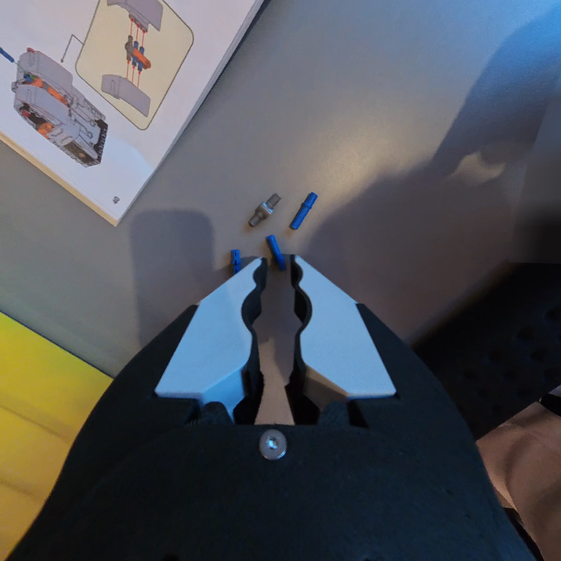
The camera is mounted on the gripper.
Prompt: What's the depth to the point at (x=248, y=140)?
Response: 5.3in

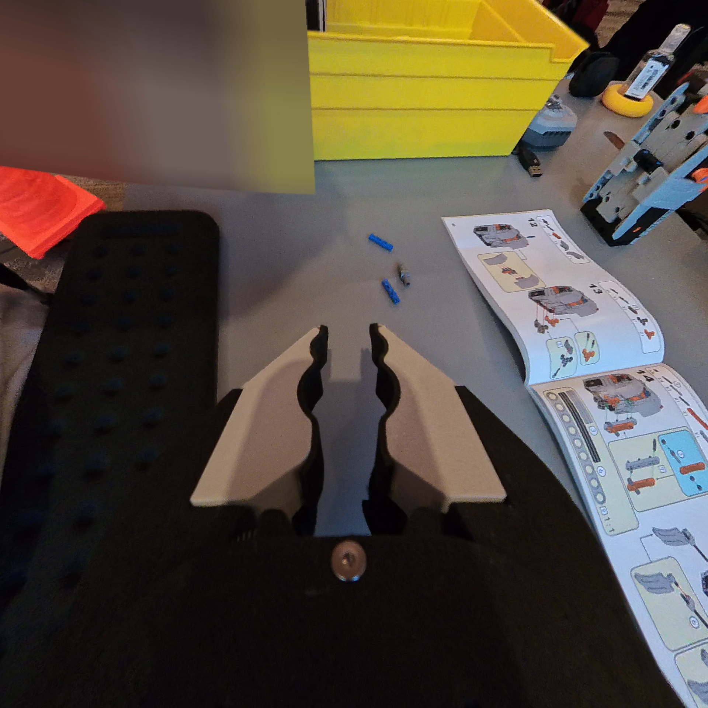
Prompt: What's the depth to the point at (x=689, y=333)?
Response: 10.2in

